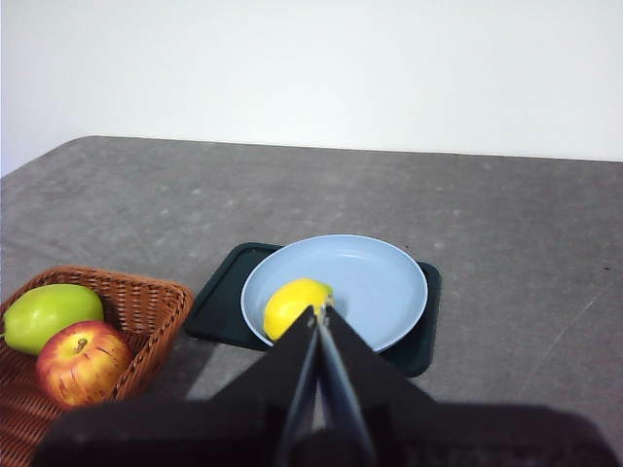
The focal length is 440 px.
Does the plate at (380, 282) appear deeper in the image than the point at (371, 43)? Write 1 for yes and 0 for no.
0

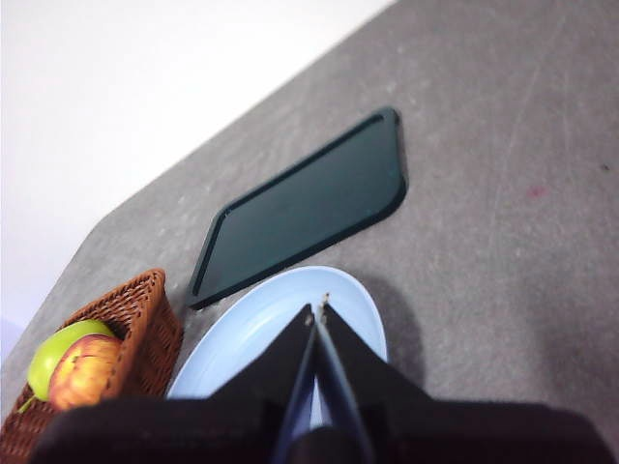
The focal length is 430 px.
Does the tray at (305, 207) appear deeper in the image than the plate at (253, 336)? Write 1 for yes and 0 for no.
1

